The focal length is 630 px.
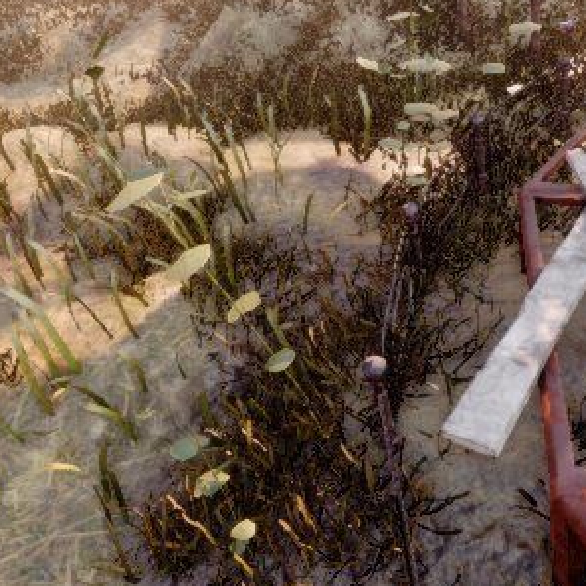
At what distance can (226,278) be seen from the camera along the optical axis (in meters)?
6.64

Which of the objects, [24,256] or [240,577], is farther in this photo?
[24,256]

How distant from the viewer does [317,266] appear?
6.42 metres

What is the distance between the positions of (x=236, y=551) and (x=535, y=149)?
6.51 m

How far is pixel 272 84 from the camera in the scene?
12958 millimetres

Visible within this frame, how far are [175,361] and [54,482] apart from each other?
4.52ft

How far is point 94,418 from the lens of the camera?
6.06 meters

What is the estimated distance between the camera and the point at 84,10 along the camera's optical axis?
15732mm

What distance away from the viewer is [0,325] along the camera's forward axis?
748 centimetres

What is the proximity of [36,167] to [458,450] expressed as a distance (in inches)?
319

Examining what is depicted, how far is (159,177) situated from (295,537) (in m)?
2.40

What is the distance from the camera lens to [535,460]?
14.2 ft

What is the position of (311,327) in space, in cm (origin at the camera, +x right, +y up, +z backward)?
(20, -29, -585)

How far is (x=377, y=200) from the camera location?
26.8 feet

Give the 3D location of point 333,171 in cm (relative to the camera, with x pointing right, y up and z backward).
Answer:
(60, 173, -870)

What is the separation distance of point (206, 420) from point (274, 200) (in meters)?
3.61

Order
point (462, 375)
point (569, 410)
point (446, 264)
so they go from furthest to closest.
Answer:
1. point (446, 264)
2. point (462, 375)
3. point (569, 410)

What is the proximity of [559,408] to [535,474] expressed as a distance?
2.85 feet

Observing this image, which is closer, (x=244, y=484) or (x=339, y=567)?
(x=339, y=567)

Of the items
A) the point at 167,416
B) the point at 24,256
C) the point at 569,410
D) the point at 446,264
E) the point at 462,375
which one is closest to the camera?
the point at 569,410

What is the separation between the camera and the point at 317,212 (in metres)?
7.92

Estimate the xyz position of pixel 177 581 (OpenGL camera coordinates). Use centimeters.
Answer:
(-72, -186, -447)

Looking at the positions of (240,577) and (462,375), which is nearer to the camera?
(240,577)
